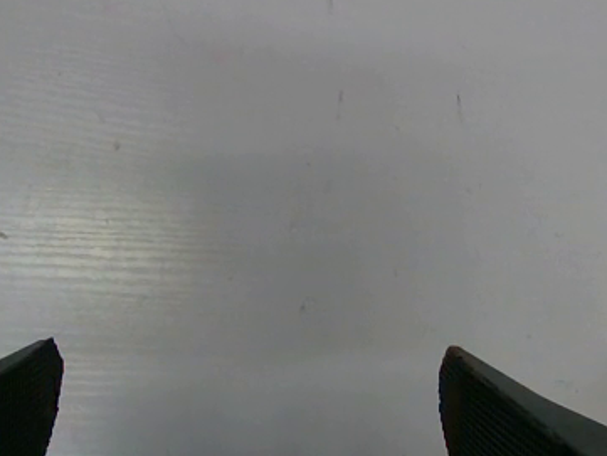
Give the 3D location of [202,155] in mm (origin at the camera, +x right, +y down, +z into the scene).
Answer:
(-48, -34, 314)

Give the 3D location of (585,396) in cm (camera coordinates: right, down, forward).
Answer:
(14.7, 8.8, 34.4)

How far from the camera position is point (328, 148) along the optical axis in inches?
12.98

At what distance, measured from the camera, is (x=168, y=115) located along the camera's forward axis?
0.313 m

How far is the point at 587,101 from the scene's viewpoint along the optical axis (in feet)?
1.211

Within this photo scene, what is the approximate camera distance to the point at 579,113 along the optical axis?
0.367 metres

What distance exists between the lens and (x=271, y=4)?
1.095 feet

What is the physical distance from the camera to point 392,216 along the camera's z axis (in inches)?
13.09

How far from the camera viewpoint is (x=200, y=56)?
0.321 meters

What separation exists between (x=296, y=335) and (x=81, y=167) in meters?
0.127

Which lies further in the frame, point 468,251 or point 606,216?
point 606,216

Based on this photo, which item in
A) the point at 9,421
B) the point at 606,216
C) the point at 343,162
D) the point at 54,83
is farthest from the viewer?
the point at 606,216

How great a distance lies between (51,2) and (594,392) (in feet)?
1.093

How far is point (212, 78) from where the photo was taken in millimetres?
321

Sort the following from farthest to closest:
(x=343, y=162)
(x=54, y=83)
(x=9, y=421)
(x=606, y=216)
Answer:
(x=606, y=216) > (x=343, y=162) > (x=54, y=83) > (x=9, y=421)

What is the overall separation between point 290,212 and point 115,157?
86mm

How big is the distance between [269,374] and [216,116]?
4.93 inches

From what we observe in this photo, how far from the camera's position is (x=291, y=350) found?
0.311 meters

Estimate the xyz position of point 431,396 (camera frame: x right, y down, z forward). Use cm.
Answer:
(6.3, 8.3, 32.4)

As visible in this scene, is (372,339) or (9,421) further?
(372,339)

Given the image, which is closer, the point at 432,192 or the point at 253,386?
the point at 253,386

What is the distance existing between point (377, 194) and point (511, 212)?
0.242 feet

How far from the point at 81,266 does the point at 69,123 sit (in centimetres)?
6.6
